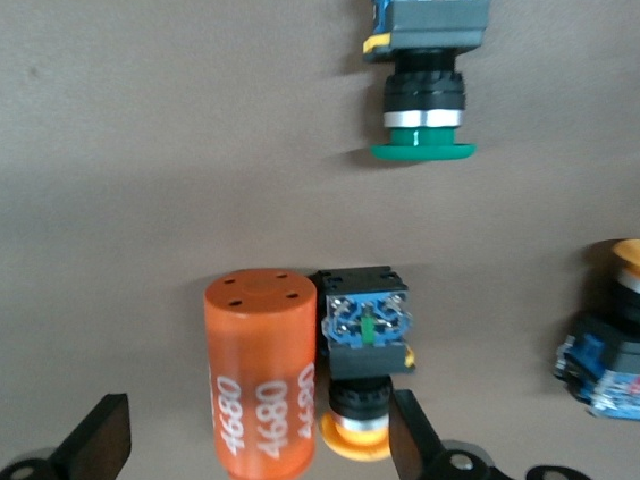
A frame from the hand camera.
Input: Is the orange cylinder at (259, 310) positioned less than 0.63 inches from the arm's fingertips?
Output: no
